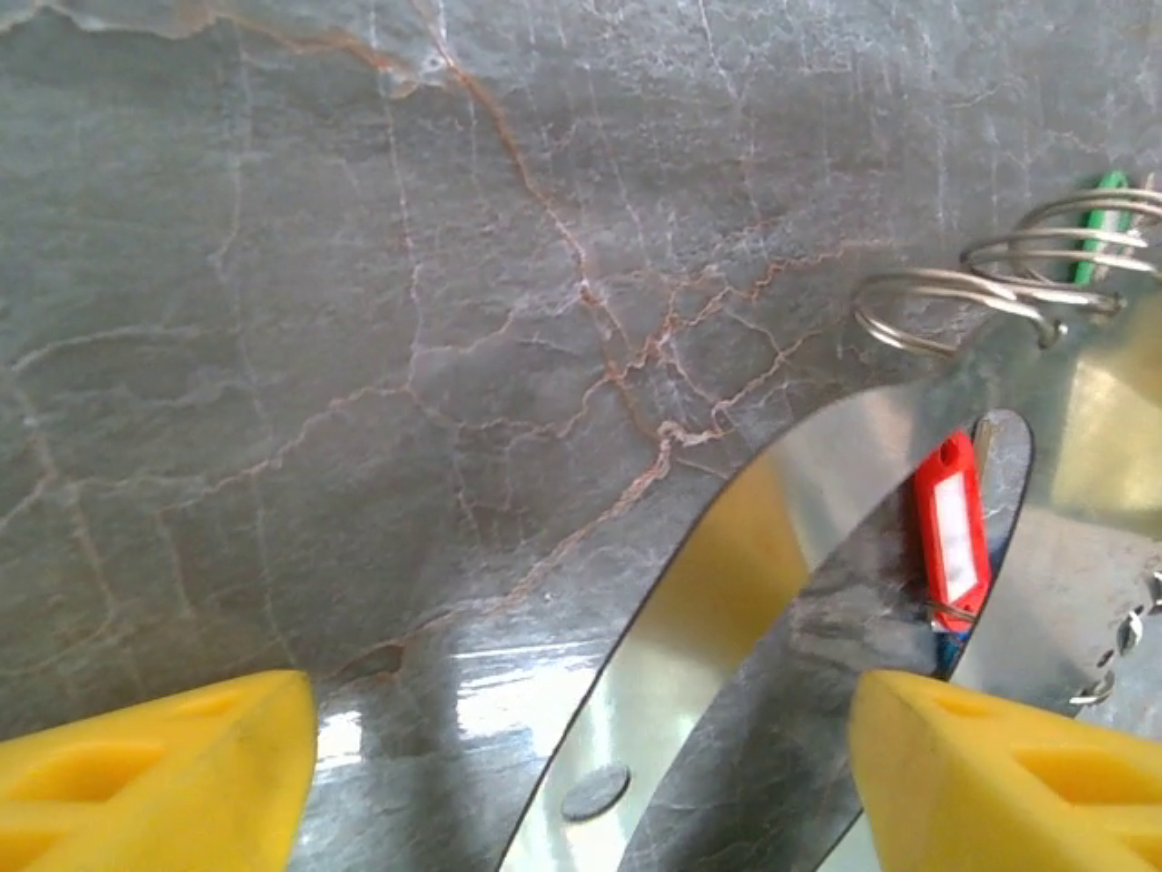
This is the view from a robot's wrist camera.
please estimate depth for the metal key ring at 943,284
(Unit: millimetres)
From the lens, the metal key ring at 943,284 is about 157 mm away.
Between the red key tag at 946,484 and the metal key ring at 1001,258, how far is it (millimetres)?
The distance separating the metal key ring at 1001,258 and the red key tag at 946,484 is roughly 58 mm.
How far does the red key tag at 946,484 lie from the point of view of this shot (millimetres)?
From the lens, the red key tag at 946,484 is about 156 mm away.
